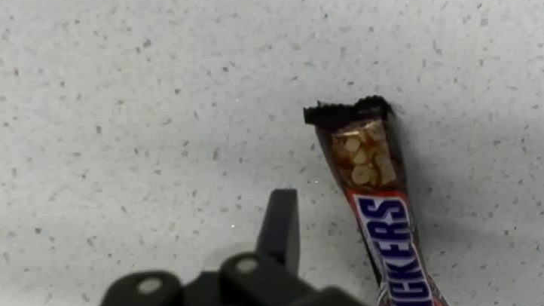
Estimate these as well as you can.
Q1. At what distance from the camera does the point at 13,123 appear, in cm? No need to be exact. Leave out the unit.
A1. 23

Q2. how far away is the point at 496,23 from the camera in this shot
Use cm. No need to be exact. Leave out the unit.
A2. 22

Q3. depth from camera for the point at 41,165
Use cm. No need to be exact. Leave out the unit.
A3. 24

Q4. Which one's further back, the point at 212,25 or the point at 469,266?
A4. point at 469,266

Q5. Range to the point at 406,36, in cm? No need to be exact. Leave out the unit.
A5. 22

Q6. distance the point at 13,123 and the point at 496,23
Use cm. No need to be exact. Leave out the unit.
A6. 20

Q7. What's the distance from my viewpoint to the point at 107,40, in cm? No need to be exact. Leave out the unit.
A7. 22

